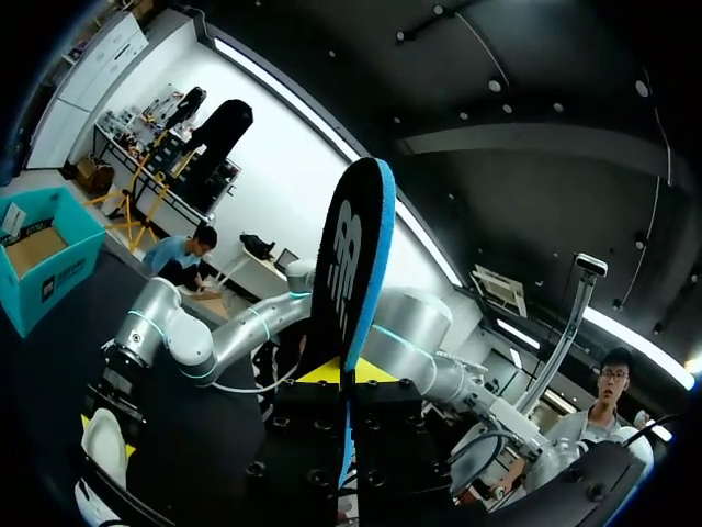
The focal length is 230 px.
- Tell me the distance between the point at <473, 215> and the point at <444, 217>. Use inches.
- About 19.9in.
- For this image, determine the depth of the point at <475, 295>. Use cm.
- About 444.6cm.
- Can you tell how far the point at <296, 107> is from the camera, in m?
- About 2.427m.
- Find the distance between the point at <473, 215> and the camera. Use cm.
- About 338.4cm.
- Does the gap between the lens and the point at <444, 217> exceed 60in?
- Yep.
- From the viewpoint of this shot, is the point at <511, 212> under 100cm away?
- Nope.
